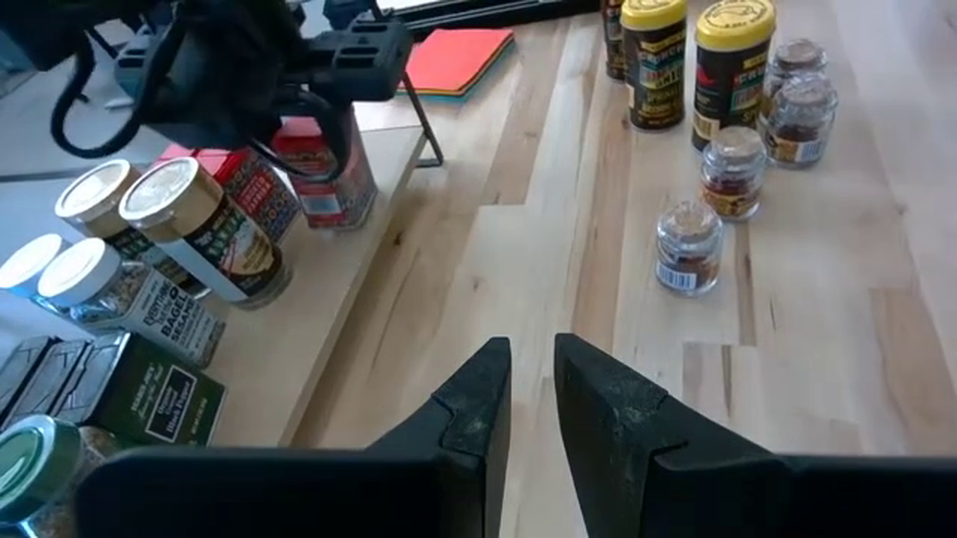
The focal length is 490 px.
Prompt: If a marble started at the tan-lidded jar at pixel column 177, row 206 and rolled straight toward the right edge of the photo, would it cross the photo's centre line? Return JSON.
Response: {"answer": "yes"}

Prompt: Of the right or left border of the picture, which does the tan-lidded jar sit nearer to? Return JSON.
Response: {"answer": "left"}

